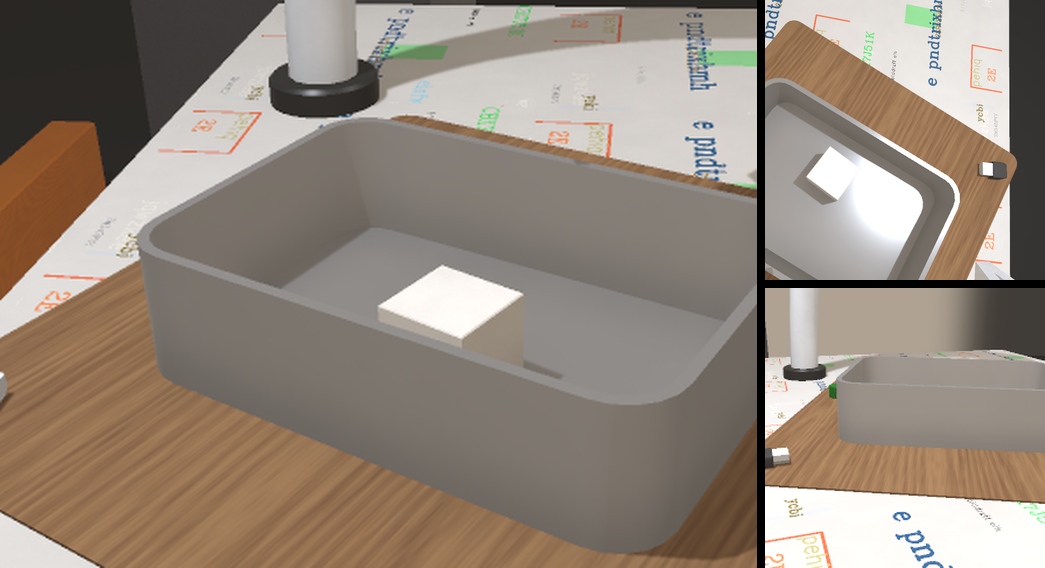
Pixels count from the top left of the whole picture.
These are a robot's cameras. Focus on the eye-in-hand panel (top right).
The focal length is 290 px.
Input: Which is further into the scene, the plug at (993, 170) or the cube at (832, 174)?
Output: The plug.
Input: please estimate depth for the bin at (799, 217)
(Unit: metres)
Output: 0.391 m.
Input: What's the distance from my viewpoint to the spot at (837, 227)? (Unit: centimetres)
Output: 40.3 cm.
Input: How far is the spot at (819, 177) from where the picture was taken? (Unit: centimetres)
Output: 36.3 cm.
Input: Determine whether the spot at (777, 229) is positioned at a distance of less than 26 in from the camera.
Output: Yes.
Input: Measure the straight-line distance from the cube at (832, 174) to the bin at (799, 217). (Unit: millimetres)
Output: 87 mm.
